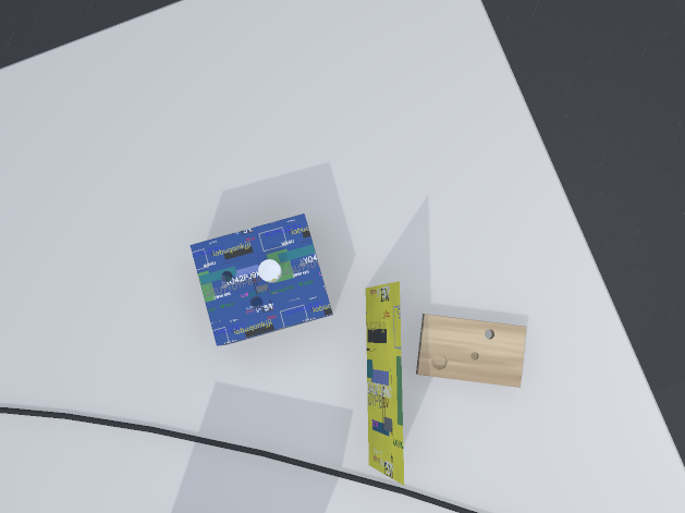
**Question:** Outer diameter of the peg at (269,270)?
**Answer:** around 0.6 inches

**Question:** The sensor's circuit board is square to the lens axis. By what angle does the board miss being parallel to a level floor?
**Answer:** around 6°

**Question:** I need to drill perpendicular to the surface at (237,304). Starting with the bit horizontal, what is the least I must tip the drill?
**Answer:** around 90°

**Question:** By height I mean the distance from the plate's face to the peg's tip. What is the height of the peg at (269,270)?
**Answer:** around 0.4 inches

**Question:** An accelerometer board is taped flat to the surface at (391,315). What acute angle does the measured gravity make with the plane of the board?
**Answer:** around 15°

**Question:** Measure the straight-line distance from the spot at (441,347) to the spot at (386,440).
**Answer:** around 3.2 inches

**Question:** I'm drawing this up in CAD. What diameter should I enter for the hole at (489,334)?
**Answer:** around 0.3 inches

